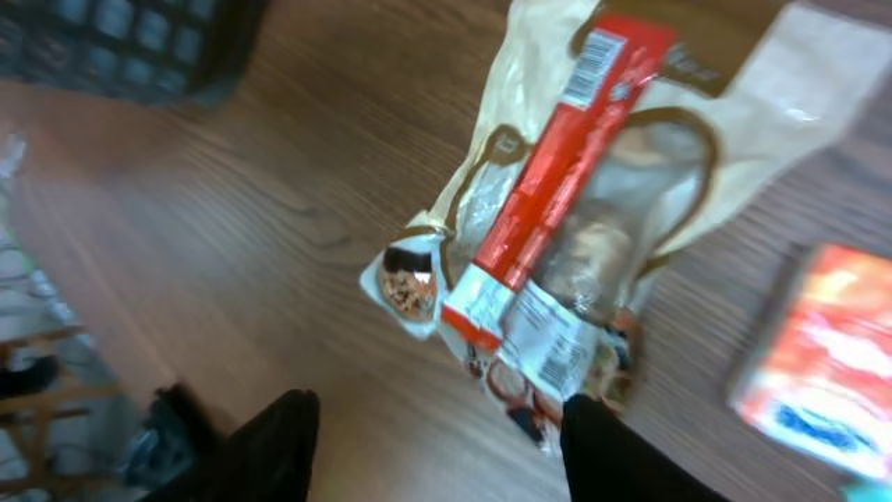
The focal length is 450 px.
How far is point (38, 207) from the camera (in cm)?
52.8
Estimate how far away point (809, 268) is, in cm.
16.8
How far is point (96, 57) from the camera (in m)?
0.272
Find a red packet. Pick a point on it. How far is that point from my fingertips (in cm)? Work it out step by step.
Where the fingertips would meet: pixel (441, 414), depth ≈ 9.5 cm
Red packet: pixel (813, 389), depth ≈ 16.5 cm
Ahead = object depth − fingertip depth = 16.5 − 9.5 = 7.0 cm
Right of the fingertips ≈ 13.7 cm
Down from the fingertips ≈ 1.7 cm
Total distance = √(ahead² + right² + down²) = √(7.0² + 13.7² + 1.7²) = 15.5 cm
